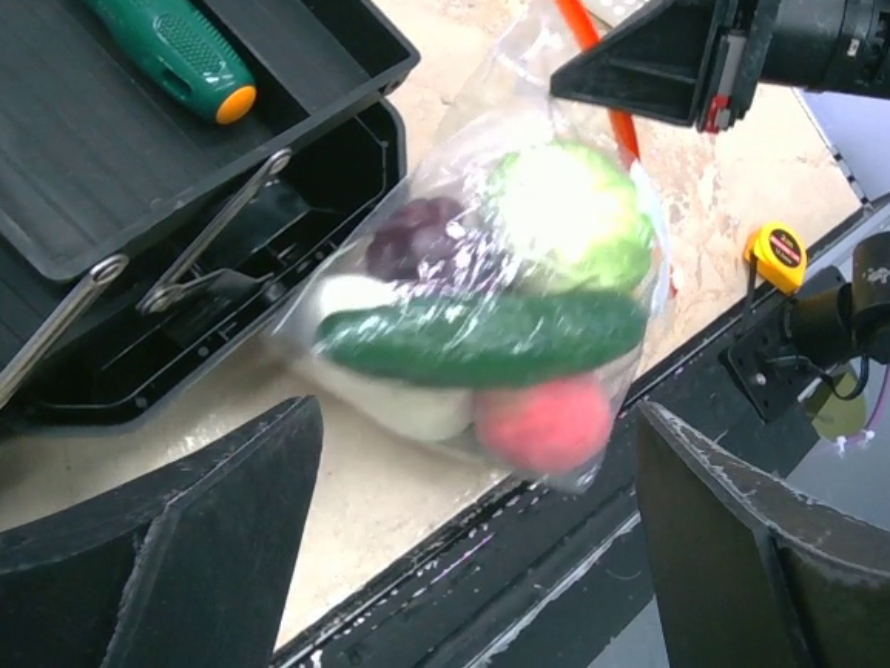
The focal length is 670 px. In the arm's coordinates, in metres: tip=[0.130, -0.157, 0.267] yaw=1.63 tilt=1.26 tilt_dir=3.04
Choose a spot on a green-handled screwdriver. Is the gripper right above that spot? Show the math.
Green-handled screwdriver: pixel (170, 39)
Where the gripper would land: (279, 503)
Error right in the picture: about -0.081 m
Error up in the picture: about 0.121 m
Picture right, in the arm's axes = (cos(yaw), sin(yaw)) = (cos(1.63), sin(1.63)) = (-0.059, 0.998)
Picture up, in the arm's axes = (-sin(yaw), cos(yaw)) = (-0.998, -0.059)
Move = error right * picture right + error up * picture up = -0.081 * (-0.059, 0.998) + 0.121 * (-0.998, -0.059) = (-0.116, -0.088) m
New position = tip + move = (0.130, -0.157) + (-0.116, -0.088) = (0.014, -0.245) m
Distance to move = sqrt((-0.116)^2 + (-0.088)^2) = 0.146 m
Lined up (within 0.02 m)? 0.146 >= 0.02, so no
